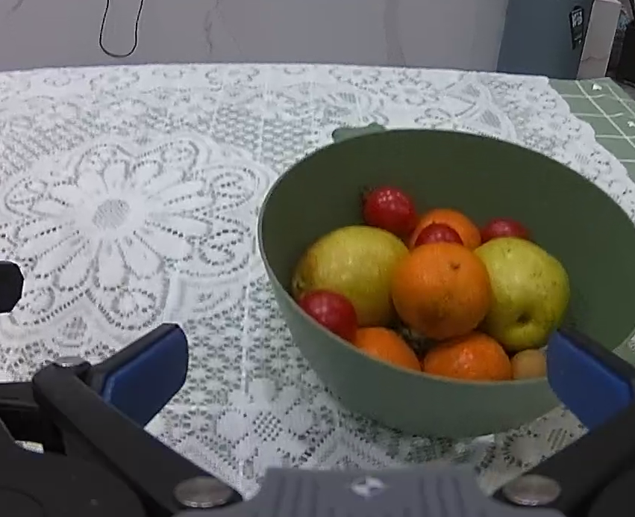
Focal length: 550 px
**Give an estimate of the distance between point (151,383) and point (438,48). Use millimeters. Roughly is fine. Format: JSON**
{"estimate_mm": 1694}

**Measure how far point (588,101) and point (450,162) are from each other. Use millimeters. Roughly is fine. Format: JSON**
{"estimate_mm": 363}

**Is point (325,96) farther from the camera than point (438,48)? Format: JSON**
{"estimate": false}

**If I drew a straight line from point (325,96) to point (465,220), how long would it be in millimeters? Roughly is fine. Format: JSON**
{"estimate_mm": 280}

**camera-to-point (450,162) minus camera-to-point (151,383) in millimeters? Roughly is fine. Format: JSON**
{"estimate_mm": 228}

**Tell me which of point (465,220) and point (588,101) sits nearer to the lens. Format: JSON**
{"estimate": "point (465,220)"}

**From where this photo was taken, how far away is point (125,449) in millimeters? Roughly is fine. Format: JSON**
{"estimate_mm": 68}

